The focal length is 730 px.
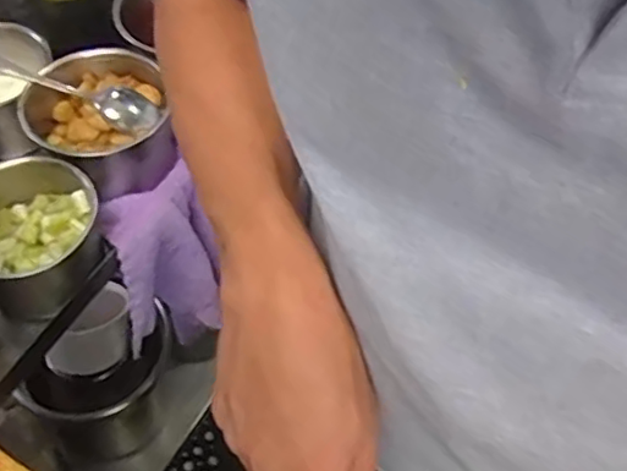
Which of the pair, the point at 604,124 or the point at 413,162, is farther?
the point at 413,162

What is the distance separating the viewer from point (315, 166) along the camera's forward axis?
29.3cm

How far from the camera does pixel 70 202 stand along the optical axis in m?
0.608

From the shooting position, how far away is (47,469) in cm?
101.9

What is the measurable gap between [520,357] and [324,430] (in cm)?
9.8

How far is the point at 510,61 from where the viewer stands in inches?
8.09

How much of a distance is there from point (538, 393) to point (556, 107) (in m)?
0.135

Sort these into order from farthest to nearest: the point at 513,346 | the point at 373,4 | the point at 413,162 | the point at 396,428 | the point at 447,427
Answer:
the point at 396,428, the point at 447,427, the point at 513,346, the point at 413,162, the point at 373,4

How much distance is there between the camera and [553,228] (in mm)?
232

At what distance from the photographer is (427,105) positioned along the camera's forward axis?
0.761ft

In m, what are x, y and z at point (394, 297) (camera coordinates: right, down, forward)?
(0.034, 0.026, 0.307)

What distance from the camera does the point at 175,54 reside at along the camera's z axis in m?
0.413

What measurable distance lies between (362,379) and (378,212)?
0.099 m

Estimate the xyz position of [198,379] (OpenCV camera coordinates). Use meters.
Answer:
(-0.186, 0.233, 1.159)

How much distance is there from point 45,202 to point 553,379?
1.626 ft

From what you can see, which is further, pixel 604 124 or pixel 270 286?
pixel 270 286

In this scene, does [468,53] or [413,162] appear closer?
[468,53]

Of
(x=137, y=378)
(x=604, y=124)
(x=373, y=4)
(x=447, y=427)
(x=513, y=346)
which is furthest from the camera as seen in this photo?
(x=137, y=378)

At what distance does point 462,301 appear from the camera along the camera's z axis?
0.292m

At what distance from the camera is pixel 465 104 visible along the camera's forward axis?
0.224 m

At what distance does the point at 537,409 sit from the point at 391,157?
0.124 metres

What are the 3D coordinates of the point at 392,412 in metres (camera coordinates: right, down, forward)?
(0.040, 0.089, 0.369)

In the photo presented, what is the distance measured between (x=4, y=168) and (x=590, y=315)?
0.512 m
